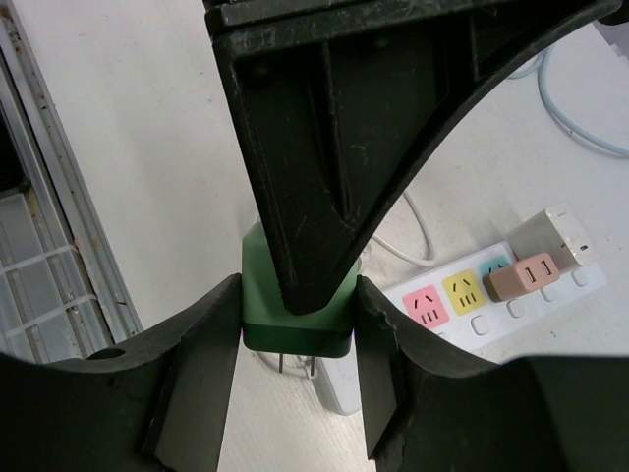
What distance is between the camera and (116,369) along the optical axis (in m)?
0.060

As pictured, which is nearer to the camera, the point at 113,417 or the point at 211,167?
the point at 113,417

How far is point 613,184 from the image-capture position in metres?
0.463

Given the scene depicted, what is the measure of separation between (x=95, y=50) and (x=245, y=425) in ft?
1.238

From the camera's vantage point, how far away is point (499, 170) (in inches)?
17.02

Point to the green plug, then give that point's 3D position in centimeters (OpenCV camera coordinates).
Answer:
(296, 329), at (-0.6, 3.0, 13.3)

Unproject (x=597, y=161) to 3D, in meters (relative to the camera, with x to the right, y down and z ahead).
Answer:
(0.348, -0.099, 0.470)

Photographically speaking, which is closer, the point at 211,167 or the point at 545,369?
the point at 545,369

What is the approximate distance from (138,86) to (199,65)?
6.5 cm

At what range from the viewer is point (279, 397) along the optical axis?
310 mm

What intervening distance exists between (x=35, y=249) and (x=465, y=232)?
39.2 cm

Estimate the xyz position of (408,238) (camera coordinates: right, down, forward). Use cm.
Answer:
(9.2, -0.3, 38.1)

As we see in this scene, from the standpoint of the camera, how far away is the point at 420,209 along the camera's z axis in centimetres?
39.4

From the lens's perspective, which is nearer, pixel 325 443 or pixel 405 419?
pixel 405 419

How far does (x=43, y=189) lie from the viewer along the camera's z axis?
1.067 ft

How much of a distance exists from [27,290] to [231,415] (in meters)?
0.188

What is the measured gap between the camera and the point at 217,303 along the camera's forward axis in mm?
110

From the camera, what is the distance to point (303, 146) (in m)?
0.099
